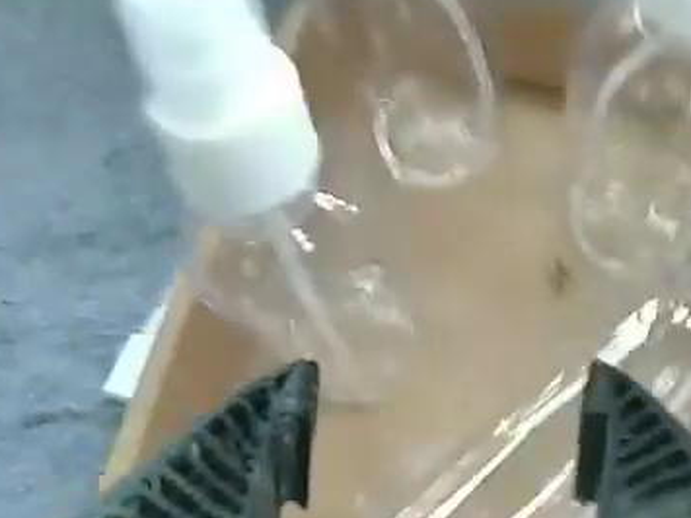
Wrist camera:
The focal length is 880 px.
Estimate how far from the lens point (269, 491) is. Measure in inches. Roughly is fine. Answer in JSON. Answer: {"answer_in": 4}
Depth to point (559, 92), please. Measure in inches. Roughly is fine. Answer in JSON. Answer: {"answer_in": 10}
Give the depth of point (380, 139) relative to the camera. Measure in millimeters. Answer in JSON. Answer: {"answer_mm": 253}
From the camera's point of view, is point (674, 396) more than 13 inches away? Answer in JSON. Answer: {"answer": false}
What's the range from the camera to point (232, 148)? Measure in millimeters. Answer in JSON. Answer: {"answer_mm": 123}
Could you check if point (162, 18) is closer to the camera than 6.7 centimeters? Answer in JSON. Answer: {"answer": false}
